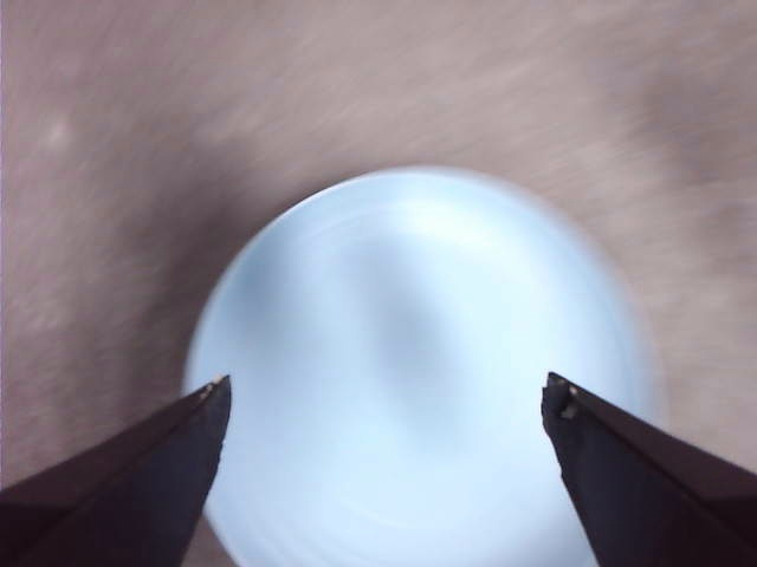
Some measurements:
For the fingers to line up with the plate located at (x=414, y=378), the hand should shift 0.013 m right.
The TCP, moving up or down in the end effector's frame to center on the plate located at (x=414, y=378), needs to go 0.057 m down.
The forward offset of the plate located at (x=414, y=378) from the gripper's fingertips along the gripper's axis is 0.103 m.
